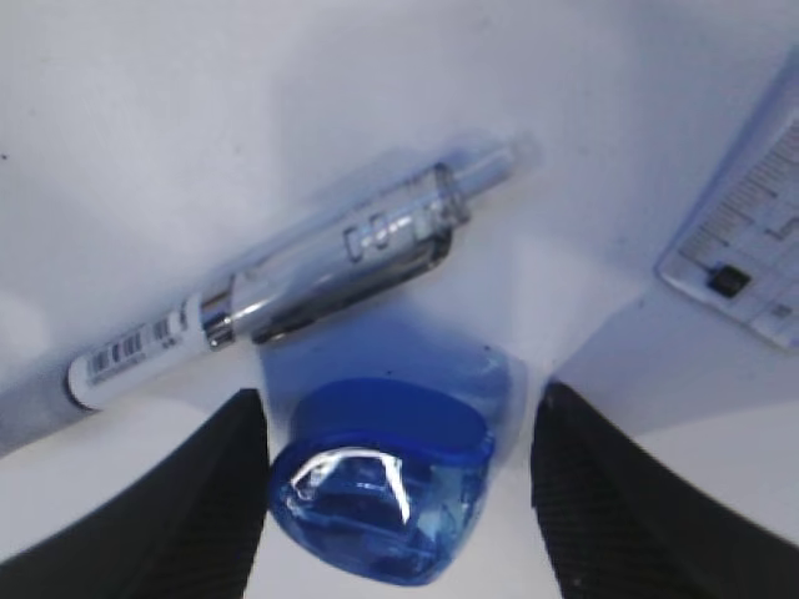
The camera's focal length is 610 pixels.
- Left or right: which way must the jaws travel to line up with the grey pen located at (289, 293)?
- Left.
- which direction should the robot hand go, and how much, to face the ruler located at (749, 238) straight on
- Right by 5.6 cm and up by 3.8 cm.
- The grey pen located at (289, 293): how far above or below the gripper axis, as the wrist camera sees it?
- Up by 2.7 cm.
